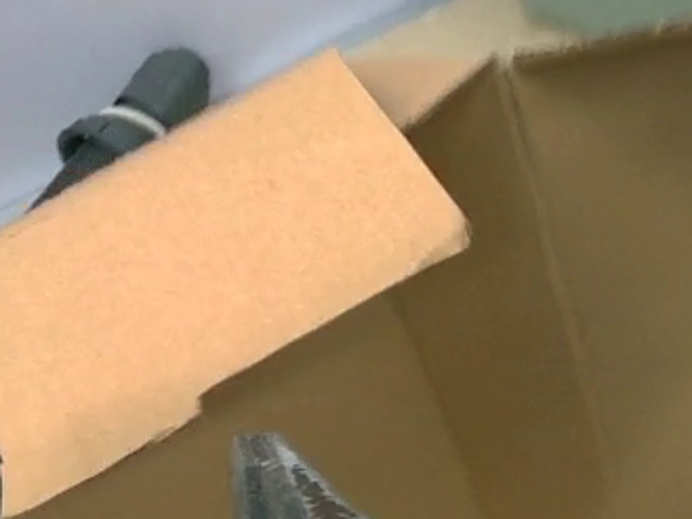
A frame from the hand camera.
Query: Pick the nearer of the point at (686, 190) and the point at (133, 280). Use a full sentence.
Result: Checking the point at (686, 190) against the point at (133, 280), the one with less depth is the point at (133, 280).
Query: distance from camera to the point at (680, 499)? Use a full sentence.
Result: From the viewpoint of this photo, the point at (680, 499) is 34.0 centimeters away.
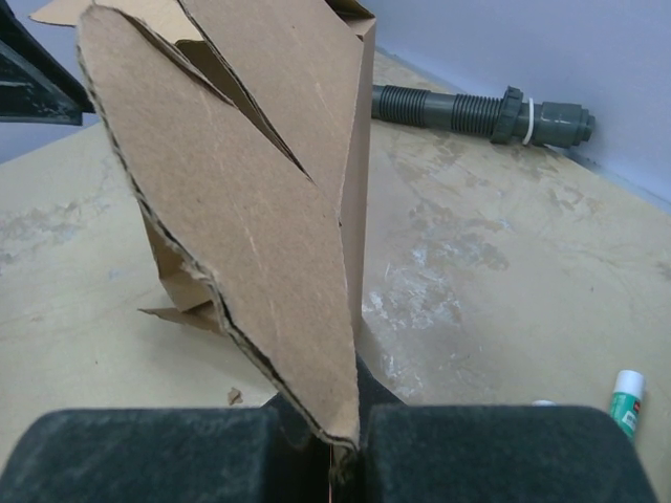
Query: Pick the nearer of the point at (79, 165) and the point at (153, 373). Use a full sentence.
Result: Checking the point at (79, 165) against the point at (153, 373), the one with less depth is the point at (153, 373).
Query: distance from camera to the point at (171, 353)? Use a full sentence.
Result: From the viewpoint of this photo, the point at (171, 353) is 43.9 centimeters away.
